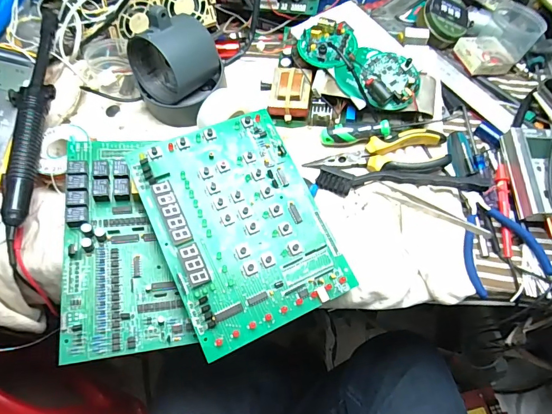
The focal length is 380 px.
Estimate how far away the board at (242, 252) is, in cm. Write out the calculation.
Edge pixels: (188, 133), (283, 325)
Actual size parallel to the image plane ≈ 21.2 cm
Size in pixels = √((283 - 188)² + (325 - 133)²) = 214 px
Distance from the camera = focal length · actual size / size in pixels = 380 · 21.2 / 214 = 37.6 cm
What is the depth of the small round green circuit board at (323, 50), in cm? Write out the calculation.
Edge pixels: (295, 44), (357, 44)
Actual size parallel to the image plane ≈ 7.6 cm
Size in pixels = 357 - 295 = 62 px
Distance from the camera = focal length · actual size / size in pixels = 380 · 7.6 / 62 = 46.6 cm
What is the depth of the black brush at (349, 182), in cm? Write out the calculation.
Edge pixels: (315, 180), (488, 189)
Actual size parallel to the image plane ≈ 19.1 cm
Size in pixels = √((488 - 315)² + (189 - 180)²) = 173 px
Distance from the camera = focal length · actual size / size in pixels = 380 · 19.1 / 173 = 42.0 cm
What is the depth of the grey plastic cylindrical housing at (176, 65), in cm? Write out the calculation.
Edge pixels: (165, 8), (165, 124)
Actual size parallel to the image plane ≈ 13.7 cm
Size in pixels = 124 - 8 = 116 px
Distance from the camera = focal length · actual size / size in pixels = 380 · 13.7 / 116 = 44.9 cm
